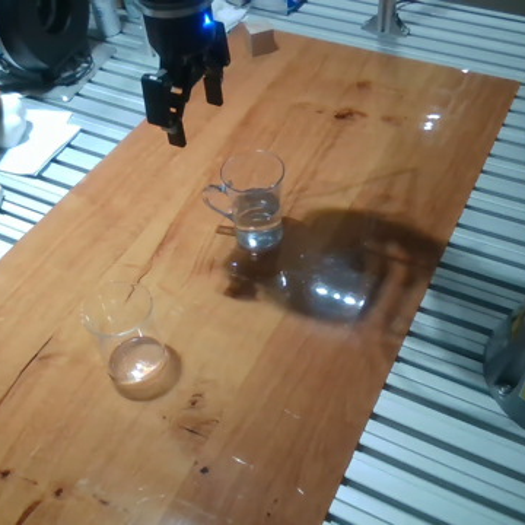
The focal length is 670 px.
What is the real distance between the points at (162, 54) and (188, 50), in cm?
3.1
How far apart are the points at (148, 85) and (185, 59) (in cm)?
5.6
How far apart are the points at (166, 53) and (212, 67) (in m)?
0.081
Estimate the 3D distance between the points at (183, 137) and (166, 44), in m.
0.116
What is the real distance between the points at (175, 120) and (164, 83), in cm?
5.4
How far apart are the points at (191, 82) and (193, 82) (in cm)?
1.4
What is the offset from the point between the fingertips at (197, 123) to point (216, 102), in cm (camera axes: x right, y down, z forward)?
2.2, -3.1, 2.1
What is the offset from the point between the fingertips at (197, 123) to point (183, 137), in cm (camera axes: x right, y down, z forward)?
-1.2, 2.6, -4.1
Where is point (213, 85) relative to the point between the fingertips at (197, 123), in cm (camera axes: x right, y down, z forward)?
2.0, -4.8, 0.2
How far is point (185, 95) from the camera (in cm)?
76.3
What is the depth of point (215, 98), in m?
0.855
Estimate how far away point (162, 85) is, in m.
0.723
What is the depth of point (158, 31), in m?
0.711
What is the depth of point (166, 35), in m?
0.711
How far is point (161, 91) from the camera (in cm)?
72.5
